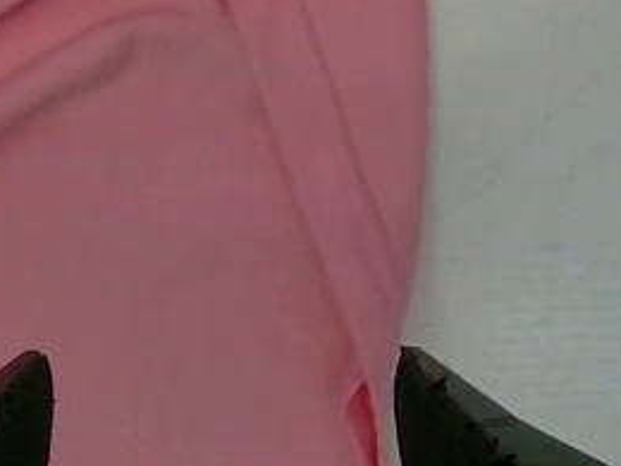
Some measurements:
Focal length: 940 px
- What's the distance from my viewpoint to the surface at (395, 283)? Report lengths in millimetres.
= 328
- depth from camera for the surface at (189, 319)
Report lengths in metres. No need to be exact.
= 0.33
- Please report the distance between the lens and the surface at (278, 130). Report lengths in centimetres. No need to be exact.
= 32
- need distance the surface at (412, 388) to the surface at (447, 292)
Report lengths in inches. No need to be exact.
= 7
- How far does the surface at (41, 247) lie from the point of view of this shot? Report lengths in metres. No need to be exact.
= 0.33
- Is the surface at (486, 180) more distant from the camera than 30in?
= no
